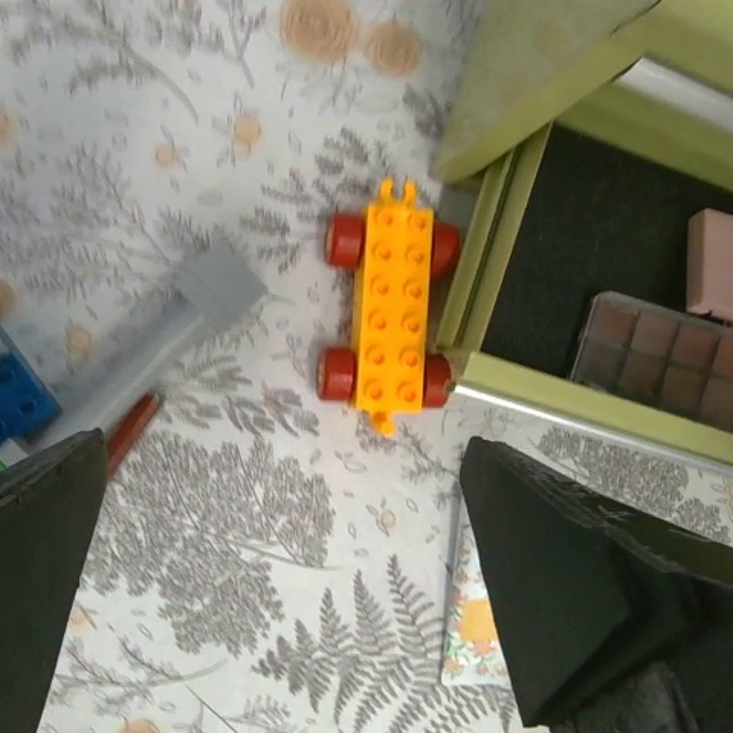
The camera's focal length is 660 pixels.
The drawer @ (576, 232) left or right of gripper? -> right
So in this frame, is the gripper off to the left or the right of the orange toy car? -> left
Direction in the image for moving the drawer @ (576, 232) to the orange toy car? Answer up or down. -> down
